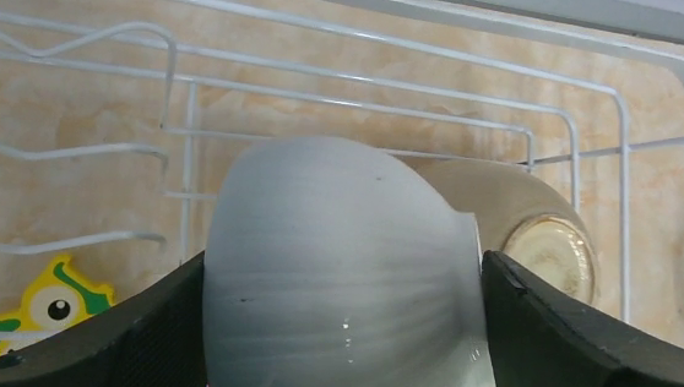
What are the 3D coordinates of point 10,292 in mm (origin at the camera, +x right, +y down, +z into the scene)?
(-138, 41, 221)

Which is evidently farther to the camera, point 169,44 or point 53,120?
point 169,44

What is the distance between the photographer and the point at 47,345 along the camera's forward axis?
0.277ft

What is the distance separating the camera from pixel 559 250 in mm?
225

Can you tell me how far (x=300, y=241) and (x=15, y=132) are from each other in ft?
0.544

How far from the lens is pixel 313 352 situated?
127mm

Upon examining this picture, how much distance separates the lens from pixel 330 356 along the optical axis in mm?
127

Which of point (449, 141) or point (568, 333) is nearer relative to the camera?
point (568, 333)

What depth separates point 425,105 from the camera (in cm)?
30.8

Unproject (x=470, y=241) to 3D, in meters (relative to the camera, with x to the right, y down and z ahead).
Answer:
(0.036, 0.013, 0.147)

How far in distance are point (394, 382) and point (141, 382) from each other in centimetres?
6.5

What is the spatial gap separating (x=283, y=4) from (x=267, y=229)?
0.184 meters

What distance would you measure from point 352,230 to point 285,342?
0.032 metres

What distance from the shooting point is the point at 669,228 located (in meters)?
0.384

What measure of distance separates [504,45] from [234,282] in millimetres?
268

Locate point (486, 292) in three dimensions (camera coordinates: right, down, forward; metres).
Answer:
(0.038, 0.026, 0.137)

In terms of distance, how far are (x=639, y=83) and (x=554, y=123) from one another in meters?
0.092

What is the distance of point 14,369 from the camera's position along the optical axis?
0.070 m

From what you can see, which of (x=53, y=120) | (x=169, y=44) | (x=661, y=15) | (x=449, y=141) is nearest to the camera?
(x=53, y=120)

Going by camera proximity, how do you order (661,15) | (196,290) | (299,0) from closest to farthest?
1. (196,290)
2. (299,0)
3. (661,15)

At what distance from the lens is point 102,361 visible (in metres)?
0.077

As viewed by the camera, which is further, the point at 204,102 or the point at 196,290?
the point at 204,102

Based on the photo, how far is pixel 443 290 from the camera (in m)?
0.139
